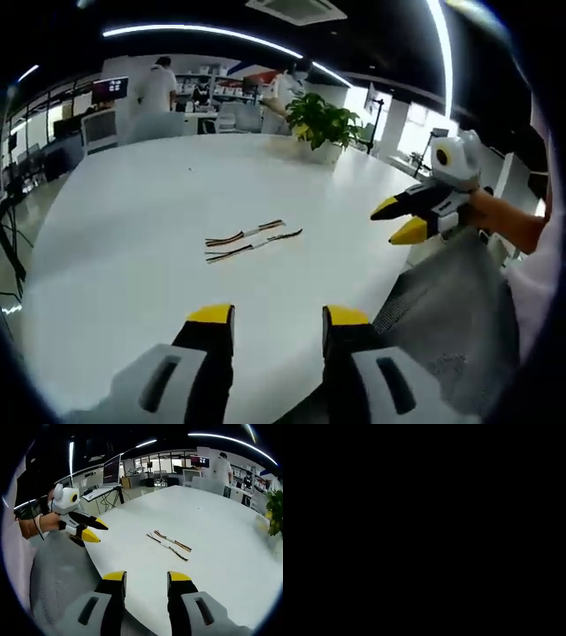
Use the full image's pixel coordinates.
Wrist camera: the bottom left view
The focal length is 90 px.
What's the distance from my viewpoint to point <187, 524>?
Roughly 15.0 in.
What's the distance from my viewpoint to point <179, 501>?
Roughly 24.1 in.
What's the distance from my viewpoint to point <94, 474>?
Roughly 163.7 in.
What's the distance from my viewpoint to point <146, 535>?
Roughly 14.2 in.
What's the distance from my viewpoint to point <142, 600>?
Roughly 6.8 in.
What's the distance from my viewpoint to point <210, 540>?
Roughly 11.1 in.
